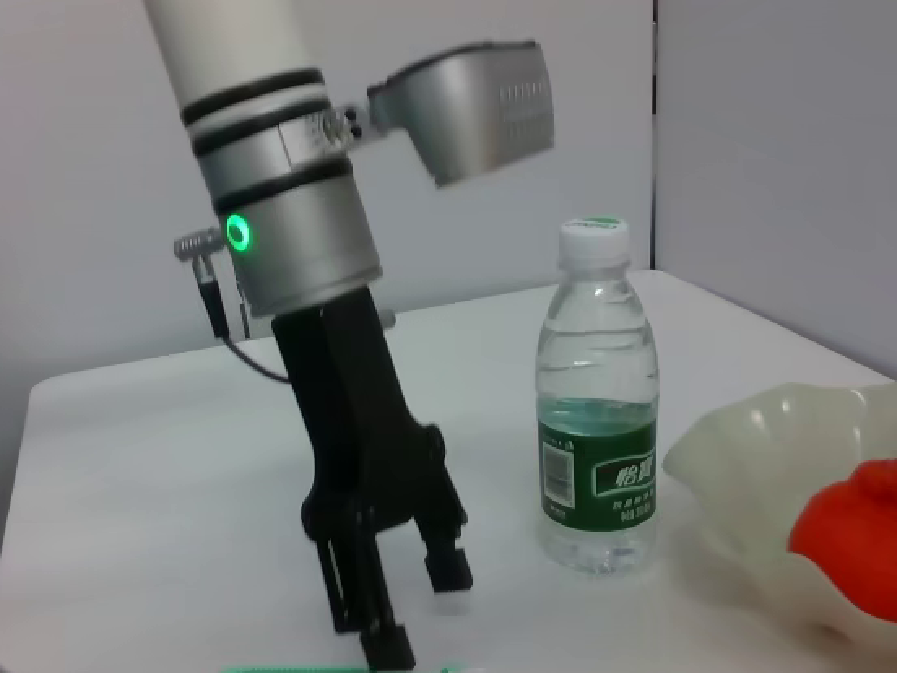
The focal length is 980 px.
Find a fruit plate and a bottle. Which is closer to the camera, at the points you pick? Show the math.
Fruit plate: pixel (761, 454), depth ≈ 54.3 cm
Bottle: pixel (595, 358), depth ≈ 46.7 cm
Compare the depths: 46.7 < 54.3
Answer: bottle
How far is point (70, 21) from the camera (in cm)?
78.8
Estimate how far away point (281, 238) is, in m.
0.372
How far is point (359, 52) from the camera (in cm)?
84.8
